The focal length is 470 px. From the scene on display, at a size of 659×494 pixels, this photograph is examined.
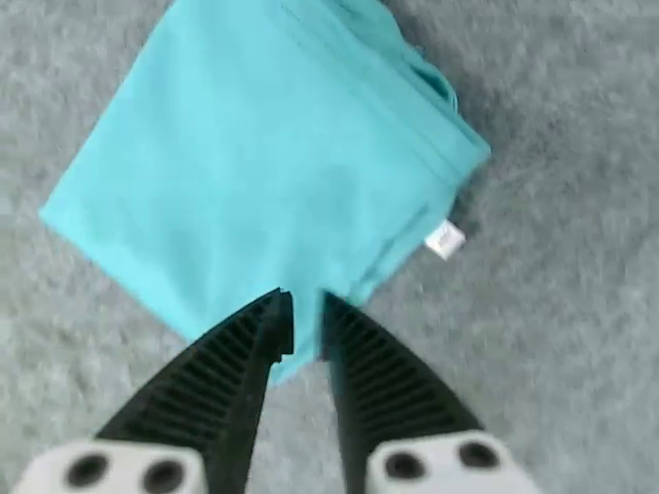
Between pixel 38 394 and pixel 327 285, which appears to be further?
pixel 38 394

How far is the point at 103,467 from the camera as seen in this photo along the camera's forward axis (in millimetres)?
73

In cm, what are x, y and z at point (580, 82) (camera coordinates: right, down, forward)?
(10.9, -6.7, 19.9)

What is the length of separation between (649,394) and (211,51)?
250 millimetres

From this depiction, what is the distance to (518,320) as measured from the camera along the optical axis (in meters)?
0.22

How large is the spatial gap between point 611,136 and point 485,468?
177 mm

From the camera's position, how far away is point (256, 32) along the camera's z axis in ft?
0.61

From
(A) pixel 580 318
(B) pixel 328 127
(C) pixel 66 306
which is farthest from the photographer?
(C) pixel 66 306

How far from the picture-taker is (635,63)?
0.20 m

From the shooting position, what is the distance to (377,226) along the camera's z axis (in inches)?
7.71

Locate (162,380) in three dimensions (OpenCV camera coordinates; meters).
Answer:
(-0.033, 0.029, 0.096)

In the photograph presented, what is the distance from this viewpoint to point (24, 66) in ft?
0.75

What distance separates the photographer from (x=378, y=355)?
10.6 centimetres

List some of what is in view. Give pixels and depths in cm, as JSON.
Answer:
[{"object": "teal shirt", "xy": [258, 175], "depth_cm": 20.1}, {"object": "small white label", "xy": [445, 240], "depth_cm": 20.6}]

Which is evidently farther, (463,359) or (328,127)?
(463,359)

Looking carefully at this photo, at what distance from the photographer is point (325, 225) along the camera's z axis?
0.20m

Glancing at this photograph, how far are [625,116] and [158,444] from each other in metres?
0.21

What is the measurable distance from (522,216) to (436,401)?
14.4 cm
